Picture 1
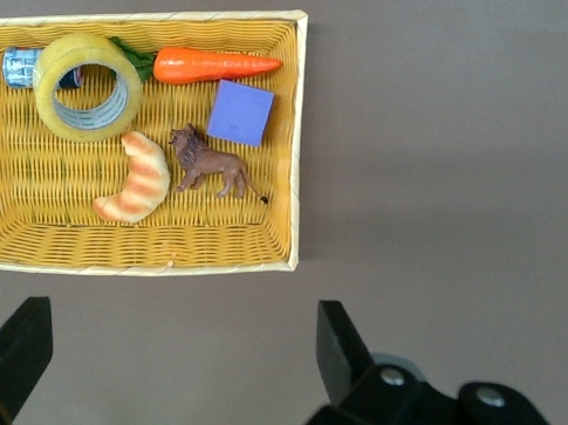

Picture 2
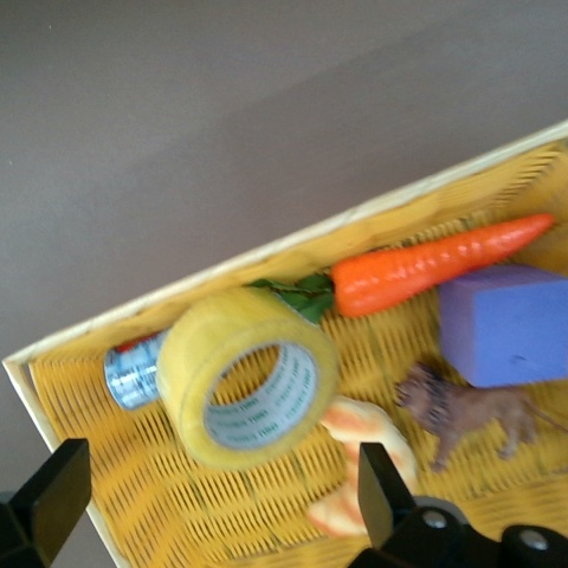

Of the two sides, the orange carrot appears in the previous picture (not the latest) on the left.
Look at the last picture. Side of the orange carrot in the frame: right.
